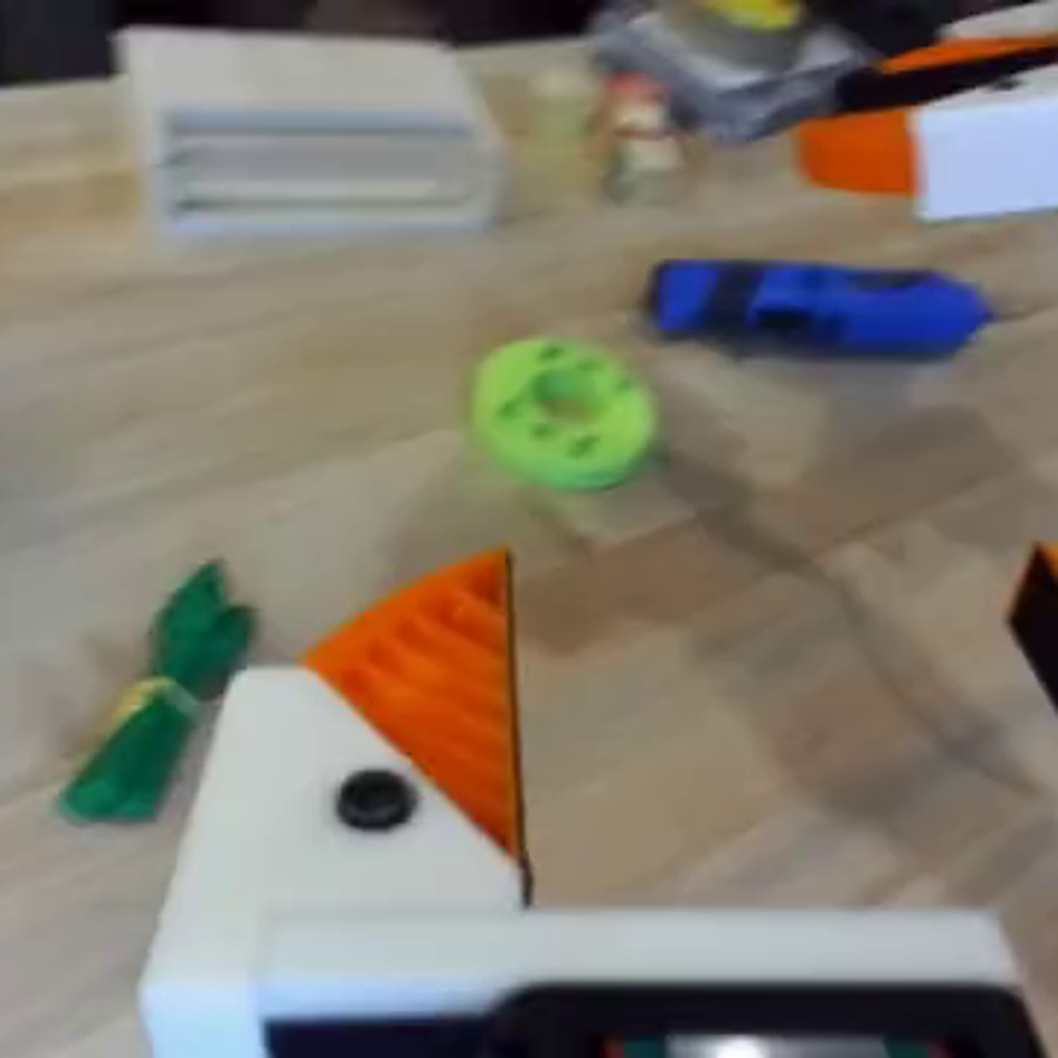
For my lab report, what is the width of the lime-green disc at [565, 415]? To fit around the lime-green disc at [565, 415], the fingers should spread 3.6 in.
